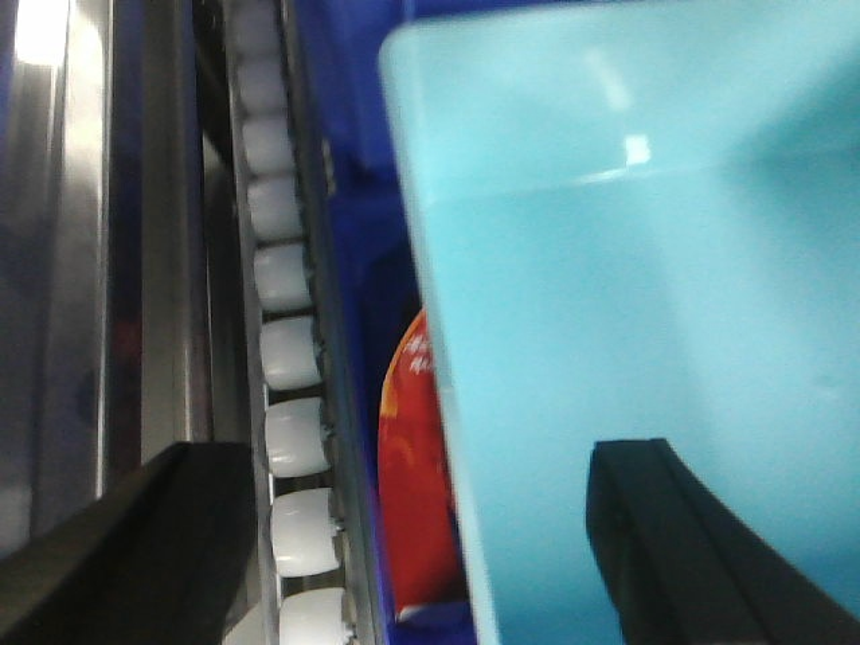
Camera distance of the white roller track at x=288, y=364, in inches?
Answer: about 11.5 in
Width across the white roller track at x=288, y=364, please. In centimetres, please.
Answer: about 2.4 cm
